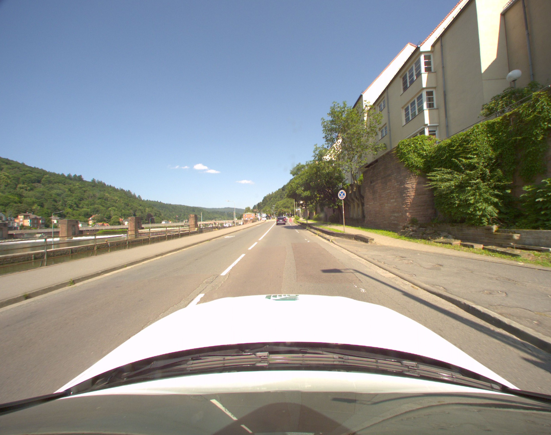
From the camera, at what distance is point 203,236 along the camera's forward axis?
753 inches

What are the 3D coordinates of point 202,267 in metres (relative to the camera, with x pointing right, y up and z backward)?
(-2.52, -1.64, -6.73)

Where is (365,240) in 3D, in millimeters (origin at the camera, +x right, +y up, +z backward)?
(4476, -1260, -10731)

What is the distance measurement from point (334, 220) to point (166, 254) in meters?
23.0

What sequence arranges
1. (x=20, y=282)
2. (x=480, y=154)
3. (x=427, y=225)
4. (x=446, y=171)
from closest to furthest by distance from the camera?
(x=20, y=282), (x=480, y=154), (x=446, y=171), (x=427, y=225)

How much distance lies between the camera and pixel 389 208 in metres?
14.5

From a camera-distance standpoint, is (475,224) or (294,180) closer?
(475,224)

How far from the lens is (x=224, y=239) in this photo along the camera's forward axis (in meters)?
16.7

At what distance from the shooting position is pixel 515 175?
24.8 ft

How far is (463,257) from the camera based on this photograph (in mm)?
6296

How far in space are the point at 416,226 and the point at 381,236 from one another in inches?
73.4

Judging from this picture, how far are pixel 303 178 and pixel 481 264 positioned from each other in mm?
18713

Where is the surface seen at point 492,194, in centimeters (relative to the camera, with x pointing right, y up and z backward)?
(814, 81, -787)

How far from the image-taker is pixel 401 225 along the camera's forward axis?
43.3 ft

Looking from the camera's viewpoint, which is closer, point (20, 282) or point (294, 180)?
point (20, 282)

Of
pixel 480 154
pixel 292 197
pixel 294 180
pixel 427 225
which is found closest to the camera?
pixel 480 154

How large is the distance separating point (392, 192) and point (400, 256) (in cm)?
814

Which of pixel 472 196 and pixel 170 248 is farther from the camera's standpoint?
pixel 170 248

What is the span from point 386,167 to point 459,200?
6.76 meters

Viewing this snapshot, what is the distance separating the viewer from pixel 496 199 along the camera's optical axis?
7.63m

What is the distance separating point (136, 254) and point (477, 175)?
15.5m

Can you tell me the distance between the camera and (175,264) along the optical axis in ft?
24.1

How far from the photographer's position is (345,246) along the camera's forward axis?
9908mm
